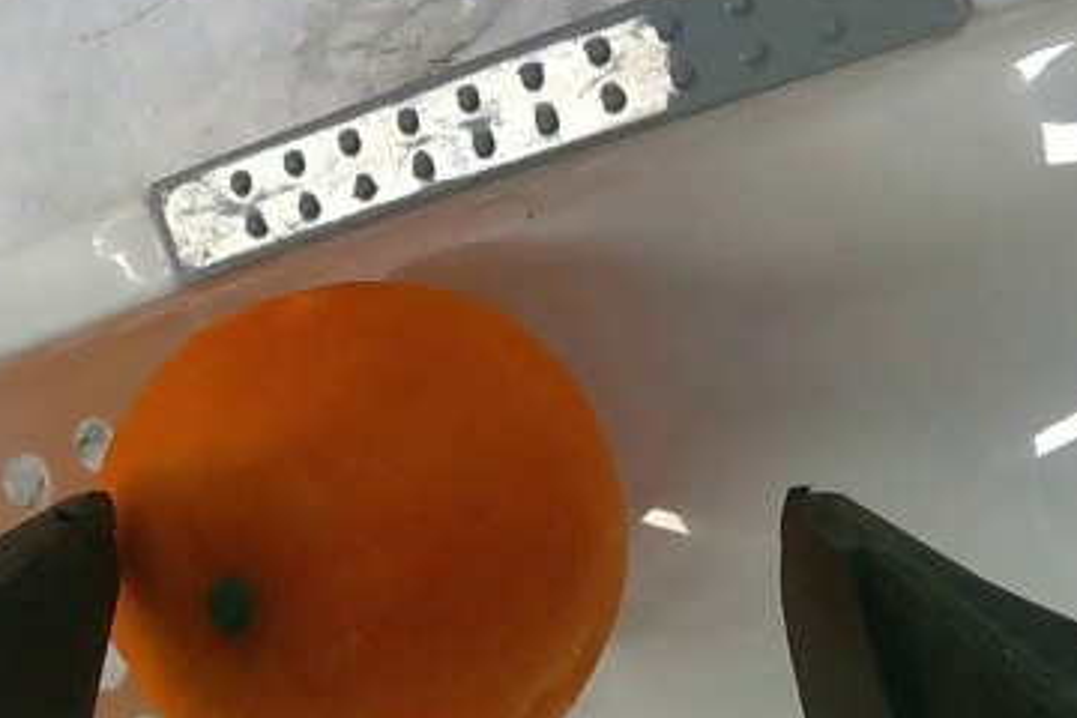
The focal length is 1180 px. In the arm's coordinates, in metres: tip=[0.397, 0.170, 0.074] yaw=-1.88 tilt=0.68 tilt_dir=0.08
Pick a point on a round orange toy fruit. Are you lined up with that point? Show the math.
Round orange toy fruit: at (363, 483)
Spot straight below the gripper: (462, 524)
Gap right in the picture ≈ -0.008 m
Gap up in the picture ≈ 0.009 m
Picture right, in the arm's axes = (cos(yaw), sin(yaw)) = (cos(-1.88), sin(-1.88)) = (-0.304, -0.953)
Picture up, in the arm's axes = (-sin(yaw), cos(yaw)) = (0.953, -0.304)
Move = gap right · picture right + gap up · picture up = -0.008 · (-0.304, -0.953) + 0.009 · (0.953, -0.304) = (0.011, 0.005) m
New position = tip + move = (0.397, 0.170) + (0.011, 0.005) = (0.408, 0.175) m
Distance to move = √(0.011² + 0.005²) = 0.012 m
Lined up (within 0.02 m)? 0.012 < 0.02, so yes
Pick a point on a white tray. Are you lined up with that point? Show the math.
White tray: at (1075, 279)
Spot straight below the gripper: (462, 524)
Gap right in the picture ≈ 0.077 m
Gap up in the picture ≈ 0.025 m
Picture right, in the arm's axes = (cos(yaw), sin(yaw)) = (cos(-1.88), sin(-1.88)) = (-0.304, -0.953)
Picture up, in the arm's axes = (-sin(yaw), cos(yaw)) = (0.953, -0.304)
Move = gap right · picture right + gap up · picture up = 0.077 · (-0.304, -0.953) + 0.025 · (0.953, -0.304) = (0.000, -0.081) m
New position = tip + move = (0.397, 0.170) + (0.000, -0.081) = (0.397, 0.089) m
Distance to move = √(0.000² + (-0.081)²) = 0.081 m
Lined up (within 0.02 m)? 0.081 ≥ 0.02, so no
